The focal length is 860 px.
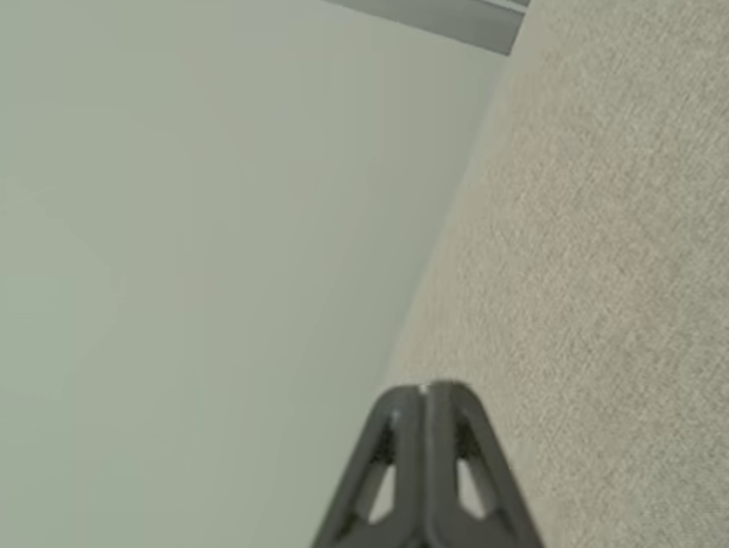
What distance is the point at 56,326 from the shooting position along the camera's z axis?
85.9 centimetres

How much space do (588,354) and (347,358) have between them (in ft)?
2.131

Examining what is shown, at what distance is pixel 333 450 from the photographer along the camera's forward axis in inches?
37.95

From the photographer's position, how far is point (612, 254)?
26.8 centimetres

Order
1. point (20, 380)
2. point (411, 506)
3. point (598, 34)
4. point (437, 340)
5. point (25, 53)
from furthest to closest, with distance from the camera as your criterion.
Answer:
point (20, 380) → point (25, 53) → point (437, 340) → point (598, 34) → point (411, 506)

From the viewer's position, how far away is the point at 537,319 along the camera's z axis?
0.311m

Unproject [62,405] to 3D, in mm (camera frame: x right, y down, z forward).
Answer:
(-317, 138, 905)

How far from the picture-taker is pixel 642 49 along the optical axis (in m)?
0.283

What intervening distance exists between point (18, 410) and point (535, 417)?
74.7 cm

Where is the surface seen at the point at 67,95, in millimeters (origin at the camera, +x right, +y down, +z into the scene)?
(-251, -150, 748)

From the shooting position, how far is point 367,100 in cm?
77.4

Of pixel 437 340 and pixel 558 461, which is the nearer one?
pixel 558 461

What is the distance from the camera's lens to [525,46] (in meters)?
0.415

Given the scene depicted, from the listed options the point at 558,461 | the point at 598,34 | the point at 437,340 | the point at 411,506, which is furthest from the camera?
the point at 437,340

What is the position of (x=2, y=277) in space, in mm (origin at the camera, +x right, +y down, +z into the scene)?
(-341, 4, 824)

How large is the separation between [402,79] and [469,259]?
399 mm

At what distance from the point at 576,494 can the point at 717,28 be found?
141mm

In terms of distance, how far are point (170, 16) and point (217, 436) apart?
45.0cm

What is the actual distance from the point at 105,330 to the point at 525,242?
0.623 metres

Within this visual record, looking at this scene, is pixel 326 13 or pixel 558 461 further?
pixel 326 13

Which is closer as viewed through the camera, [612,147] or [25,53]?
[612,147]

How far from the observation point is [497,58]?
76.2cm

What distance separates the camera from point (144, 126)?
30.22 inches
